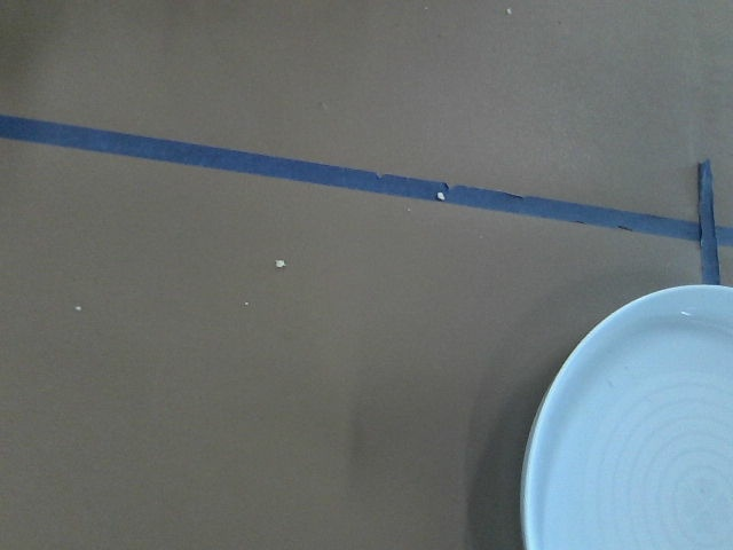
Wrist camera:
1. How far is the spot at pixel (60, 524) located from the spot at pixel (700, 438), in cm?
Around 25 cm, point to point.
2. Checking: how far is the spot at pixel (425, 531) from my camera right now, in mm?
205 mm from the camera.
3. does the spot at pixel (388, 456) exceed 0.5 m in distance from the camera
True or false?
false
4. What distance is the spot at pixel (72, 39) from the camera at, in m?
About 0.22 m.
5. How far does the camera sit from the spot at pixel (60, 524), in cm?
It's 18 cm away.
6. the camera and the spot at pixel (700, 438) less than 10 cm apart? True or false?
false
